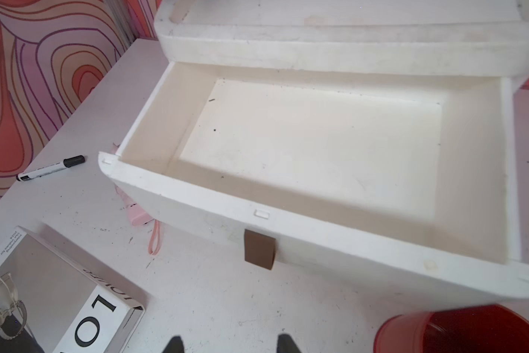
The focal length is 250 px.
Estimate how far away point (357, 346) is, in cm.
30.0
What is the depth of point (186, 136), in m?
0.265
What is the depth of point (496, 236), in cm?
12.8
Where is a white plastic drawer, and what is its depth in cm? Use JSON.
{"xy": [312, 234], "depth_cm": 14.3}
